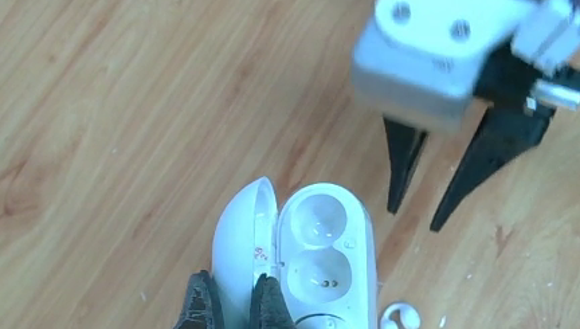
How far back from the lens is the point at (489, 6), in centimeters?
20.0 centimeters.
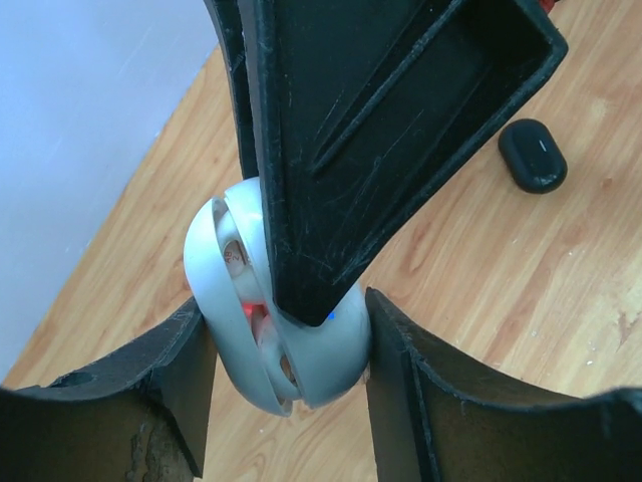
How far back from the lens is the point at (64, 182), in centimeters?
45.0 centimeters.
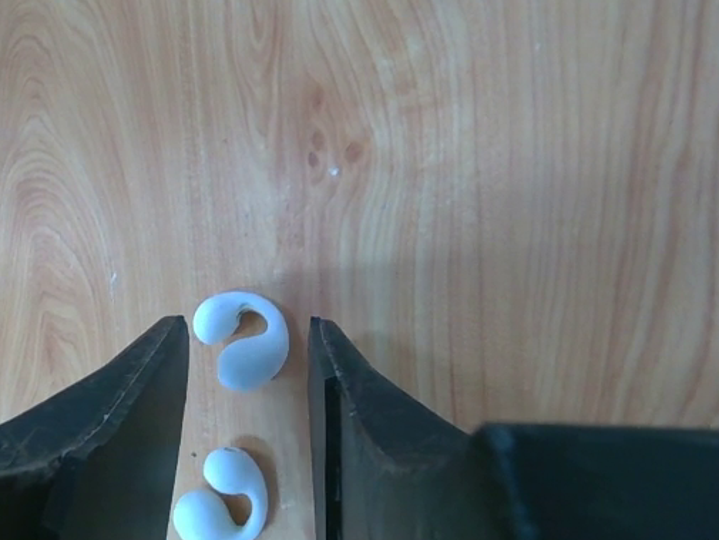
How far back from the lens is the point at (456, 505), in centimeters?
3.9 centimeters.
